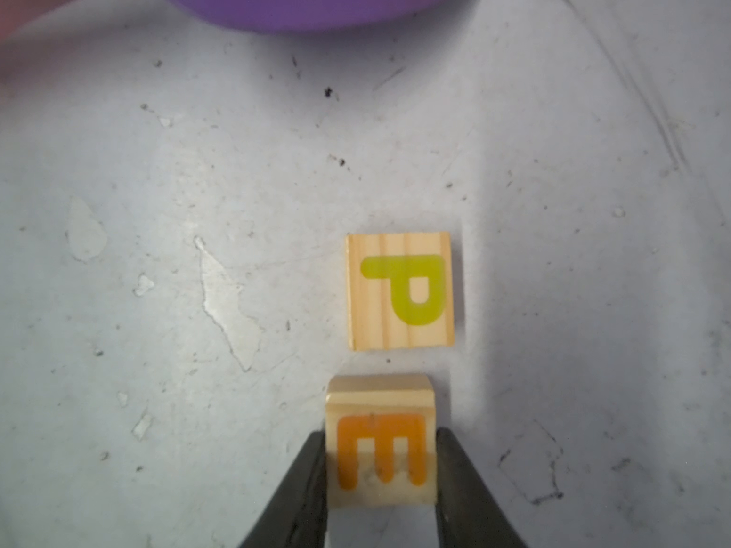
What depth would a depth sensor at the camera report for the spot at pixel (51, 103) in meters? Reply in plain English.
Approximately 0.096 metres.
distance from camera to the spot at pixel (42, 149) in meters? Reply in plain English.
Maybe 0.096 metres.
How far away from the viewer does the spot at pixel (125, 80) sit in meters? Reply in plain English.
About 0.097 metres from the camera.
